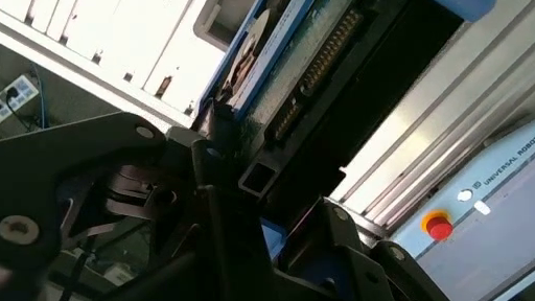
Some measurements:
Question: How wide does the red stop button measure? Round it.
Answer: Around 3 centimetres, I'd say.

Question: How far would I have to move to get from the disk at (313, 39) to the red stop button at (437, 226) in a straight line? Round it.
Answer: About 47 centimetres apart.

Question: Now determine: the disk or the red stop button, which is farther from the camera?
Answer: The red stop button is further.

